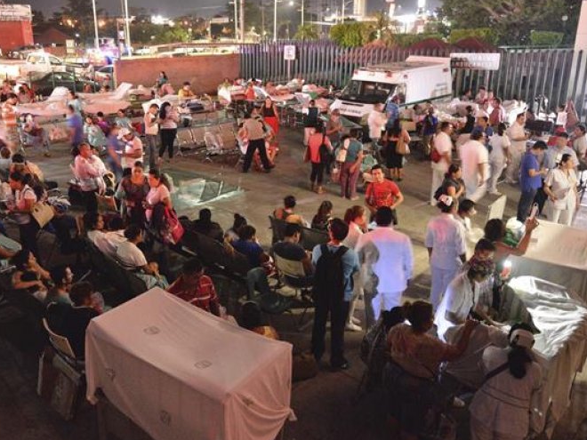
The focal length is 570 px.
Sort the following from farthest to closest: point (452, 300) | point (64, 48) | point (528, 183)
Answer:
point (64, 48), point (528, 183), point (452, 300)

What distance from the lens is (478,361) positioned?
181 inches

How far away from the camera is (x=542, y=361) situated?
177 inches

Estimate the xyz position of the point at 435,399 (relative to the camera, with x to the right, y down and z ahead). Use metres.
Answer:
(1.07, 1.36, 4.46)

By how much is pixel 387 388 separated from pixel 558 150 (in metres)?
6.60

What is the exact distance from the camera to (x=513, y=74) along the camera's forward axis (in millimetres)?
19967

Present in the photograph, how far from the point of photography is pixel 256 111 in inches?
539

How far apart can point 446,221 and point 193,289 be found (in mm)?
2712

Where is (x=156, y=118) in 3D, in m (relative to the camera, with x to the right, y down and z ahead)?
(-3.26, -2.41, 13.36)

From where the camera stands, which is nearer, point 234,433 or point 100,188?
point 234,433

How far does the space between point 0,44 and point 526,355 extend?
5949cm

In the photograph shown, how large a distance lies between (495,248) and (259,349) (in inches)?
126

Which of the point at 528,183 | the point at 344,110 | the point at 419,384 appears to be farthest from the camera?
the point at 344,110

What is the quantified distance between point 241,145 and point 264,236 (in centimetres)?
428

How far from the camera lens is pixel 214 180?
11802 mm

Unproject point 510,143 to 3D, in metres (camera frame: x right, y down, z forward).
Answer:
(4.32, -1.54, 11.86)

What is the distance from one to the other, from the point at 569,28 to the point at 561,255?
120 feet

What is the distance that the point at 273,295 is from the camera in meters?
6.52

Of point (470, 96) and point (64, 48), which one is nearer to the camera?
point (470, 96)

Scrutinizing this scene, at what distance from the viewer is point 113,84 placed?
25299 millimetres

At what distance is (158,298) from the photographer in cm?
451

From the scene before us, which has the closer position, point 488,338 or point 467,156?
point 488,338

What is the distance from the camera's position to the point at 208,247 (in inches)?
279
